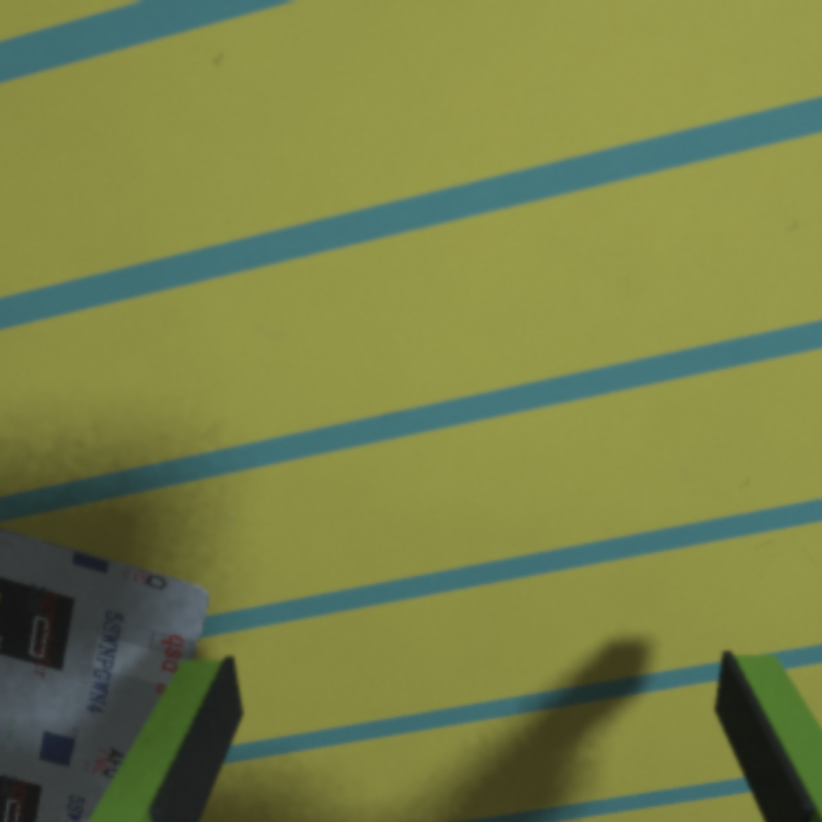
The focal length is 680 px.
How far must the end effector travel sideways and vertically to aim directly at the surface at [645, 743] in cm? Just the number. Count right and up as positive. [3.8, -3.8]
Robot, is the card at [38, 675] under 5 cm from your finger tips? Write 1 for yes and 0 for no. 0
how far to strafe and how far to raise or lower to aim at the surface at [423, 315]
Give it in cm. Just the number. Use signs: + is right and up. [-0.9, 6.0]
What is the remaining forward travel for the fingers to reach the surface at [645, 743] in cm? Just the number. 2.4
